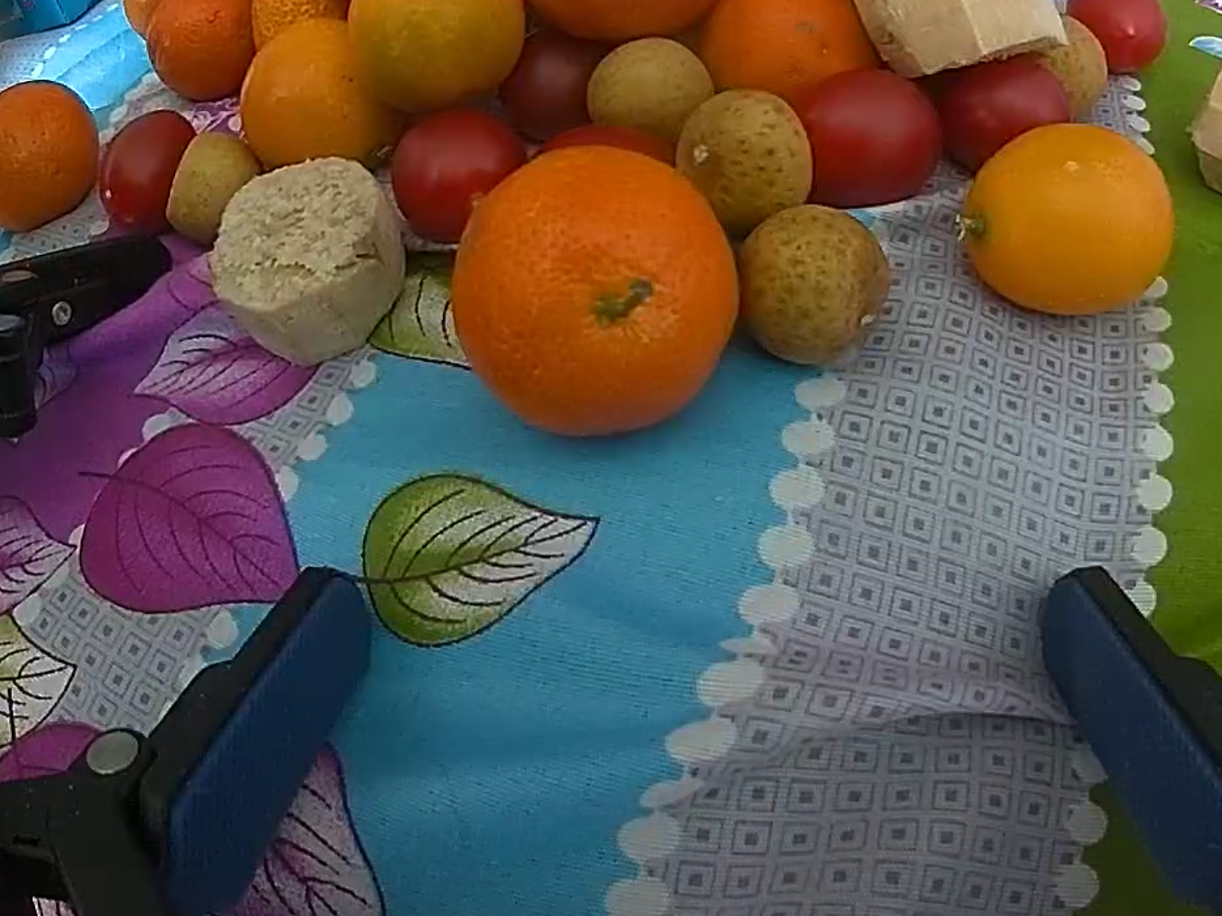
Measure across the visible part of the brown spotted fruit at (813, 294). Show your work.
Actual span ≈ 2.5 cm
Edge pixels: (813, 204), (813, 366)
Apparent span = 366 − 204 = 162 px
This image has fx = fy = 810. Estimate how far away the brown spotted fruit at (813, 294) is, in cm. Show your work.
Depth = focal length × actual span ÷ apparent span = 810 × 2.5 ÷ 162 = 12.5 cm
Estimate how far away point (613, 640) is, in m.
0.097
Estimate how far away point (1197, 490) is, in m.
0.106
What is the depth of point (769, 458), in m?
0.113
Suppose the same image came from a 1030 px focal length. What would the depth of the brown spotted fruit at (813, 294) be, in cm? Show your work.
Depth = focal length × actual span ÷ apparent span = 1030 × 2.5 ÷ 162 = 15.9 cm
